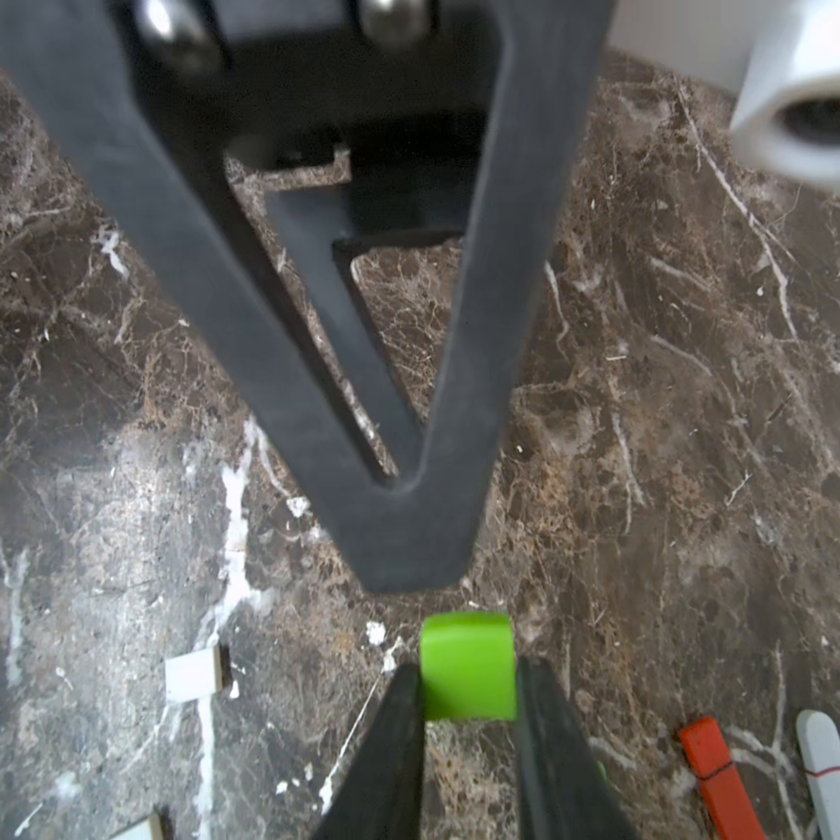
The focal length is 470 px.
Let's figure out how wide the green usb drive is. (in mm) around 18 mm
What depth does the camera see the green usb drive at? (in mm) around 91 mm
